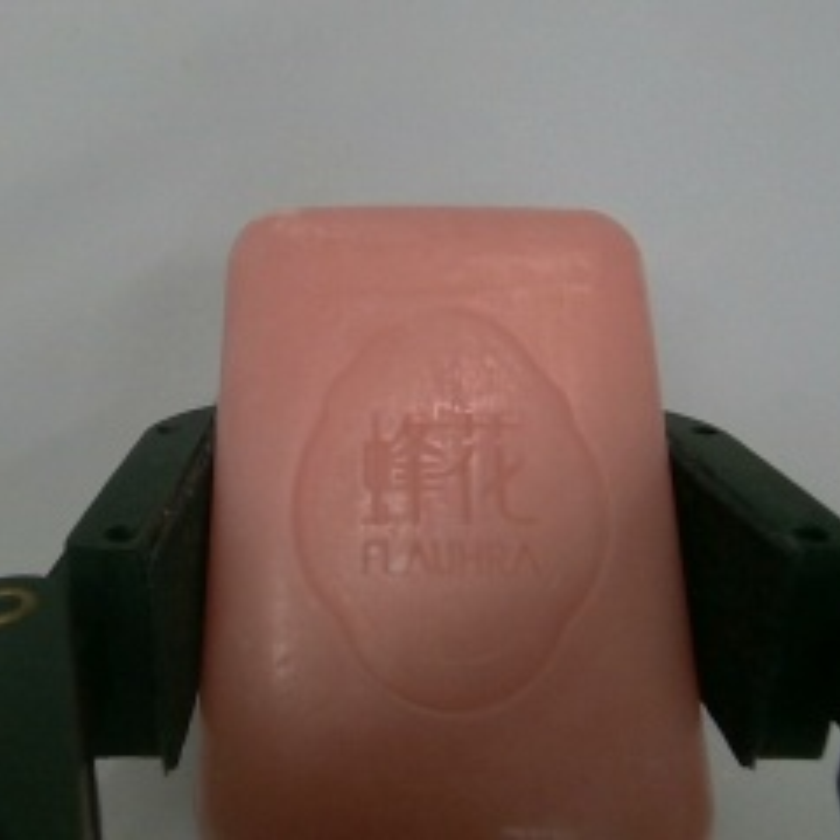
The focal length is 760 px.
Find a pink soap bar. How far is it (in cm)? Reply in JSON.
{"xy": [453, 684], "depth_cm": 7.3}
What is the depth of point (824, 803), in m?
0.10
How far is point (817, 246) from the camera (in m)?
0.13
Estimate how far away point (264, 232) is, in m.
0.09
